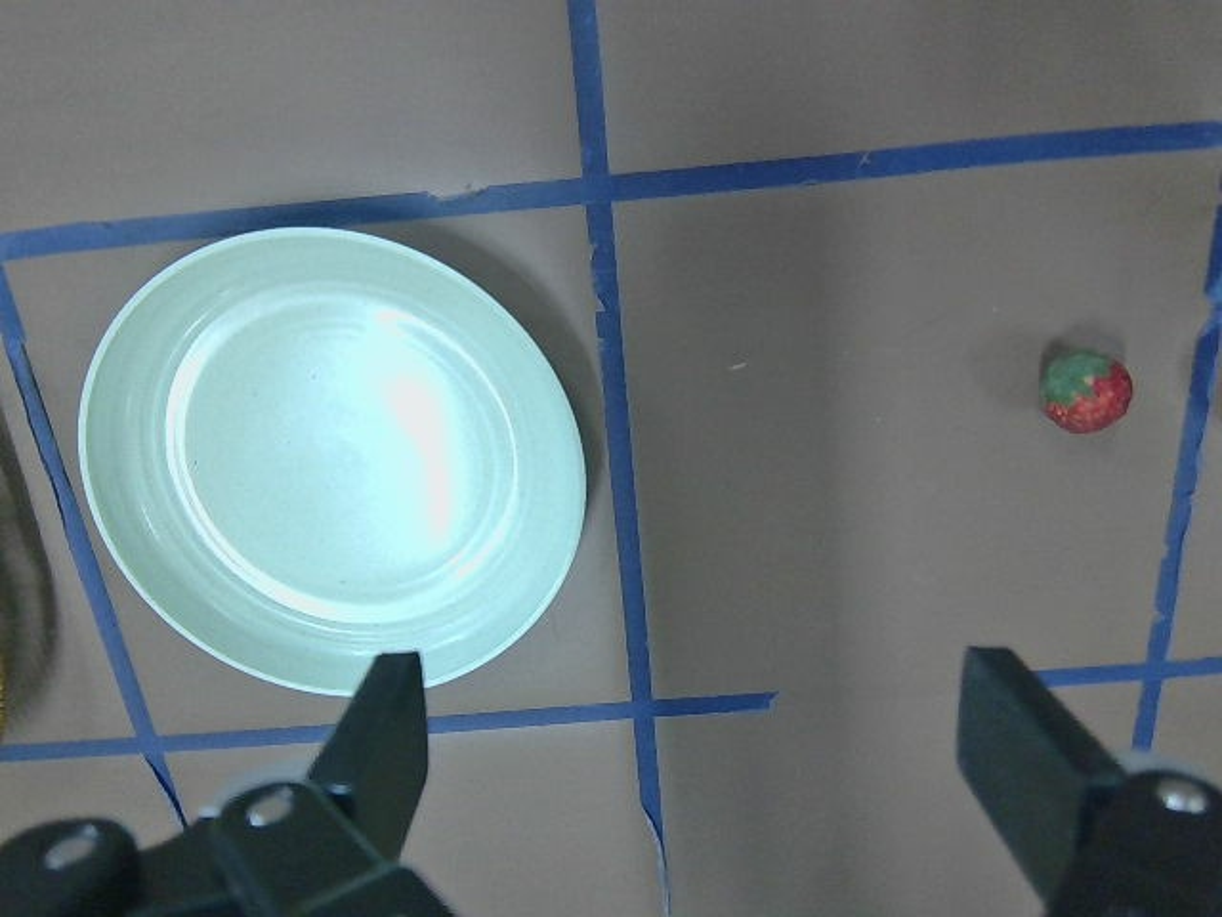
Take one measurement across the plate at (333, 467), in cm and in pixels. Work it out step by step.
Actual size ~ 19.4 cm
Edge pixels: (85, 485), (576, 433)
Size in the image = sqrt((576 - 85)**2 + (485 - 433)**2) = 494 px
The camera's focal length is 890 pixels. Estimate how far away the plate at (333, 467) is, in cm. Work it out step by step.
Distance from the camera = focal length * actual size / size in the image = 890 * 19.4 / 494 = 35.0 cm
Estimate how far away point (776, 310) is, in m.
0.350
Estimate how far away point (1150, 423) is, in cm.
36.8
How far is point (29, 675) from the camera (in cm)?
41.2
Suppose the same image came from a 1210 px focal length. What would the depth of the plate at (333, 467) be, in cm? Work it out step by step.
Distance from the camera = focal length * actual size / size in the image = 1210 * 19.4 / 494 = 47.5 cm
